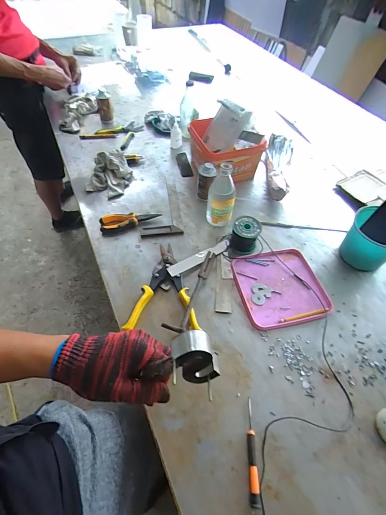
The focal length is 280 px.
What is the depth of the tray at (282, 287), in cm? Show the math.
Endpoints: (241, 300), (320, 283)
Physical size ≈ 18.5 cm
Apparent size = sqrt((320 - 241)^2 + (300 - 283)^2) = 81 px
Distance = focal length * physical size / apparent size = 280 * 18.5 / 81 = 64.0 cm
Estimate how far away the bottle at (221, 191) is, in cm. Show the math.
Endpoints: (225, 162), (218, 227)
Physical size ≈ 16.2 cm
Apparent size = sqrt((225 - 218)^2 + (227 - 162)^2) = 65 px
Distance = focal length * physical size / apparent size = 280 * 16.2 / 65 = 69.8 cm
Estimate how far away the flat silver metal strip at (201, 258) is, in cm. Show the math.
Endpoints: (168, 273), (229, 243)
Physical size ≈ 16.4 cm
Apparent size = sqrt((229 - 168)^2 + (273 - 243)^2) = 68 px
Distance = focal length * physical size / apparent size = 280 * 16.4 / 68 = 67.5 cm
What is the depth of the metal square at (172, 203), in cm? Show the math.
Endpoints: (166, 178), (166, 236)
Physical size ≈ 16.4 cm
Apparent size = 236 - 178 = 58 px
Distance = focal length * physical size / apparent size = 280 * 16.4 / 58 = 79.2 cm
